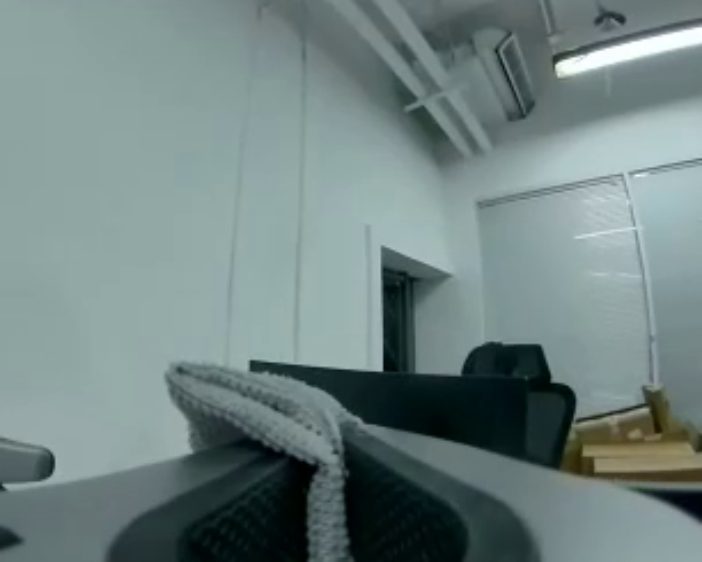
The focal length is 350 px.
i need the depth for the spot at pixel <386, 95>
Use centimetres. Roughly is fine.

Its depth is about 226 cm.

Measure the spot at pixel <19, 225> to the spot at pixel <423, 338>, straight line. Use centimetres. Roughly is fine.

That's roughly 272 cm.

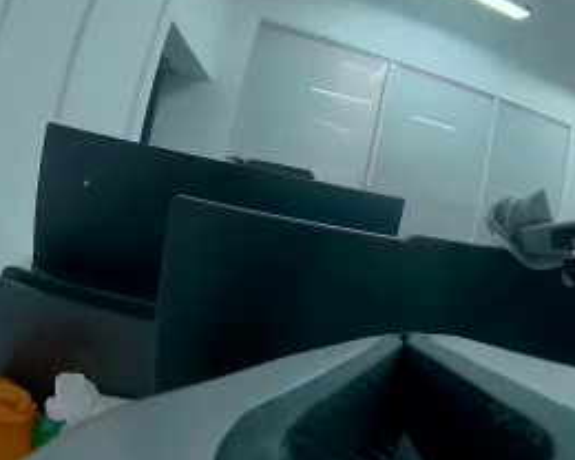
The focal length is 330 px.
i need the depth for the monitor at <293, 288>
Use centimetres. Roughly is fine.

Its depth is about 29 cm.

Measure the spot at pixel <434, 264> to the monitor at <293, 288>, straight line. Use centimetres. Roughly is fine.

That's roughly 13 cm.

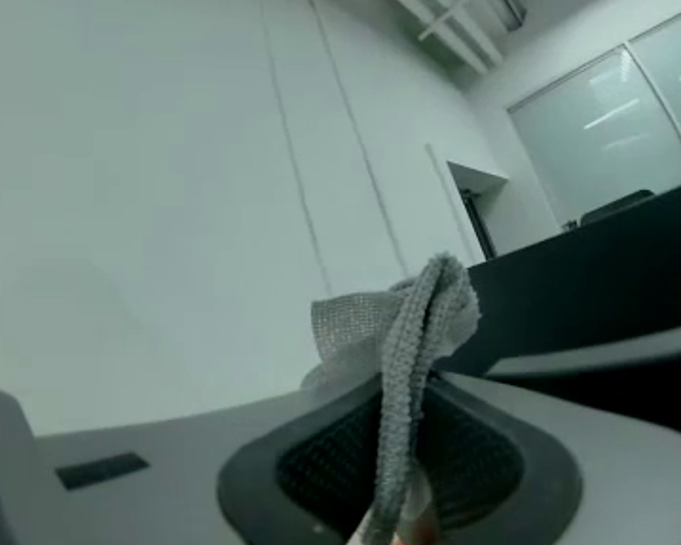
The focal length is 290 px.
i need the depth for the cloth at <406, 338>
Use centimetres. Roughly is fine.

Its depth is about 10 cm.

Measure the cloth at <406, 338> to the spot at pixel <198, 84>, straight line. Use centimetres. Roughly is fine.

That's roughly 88 cm.

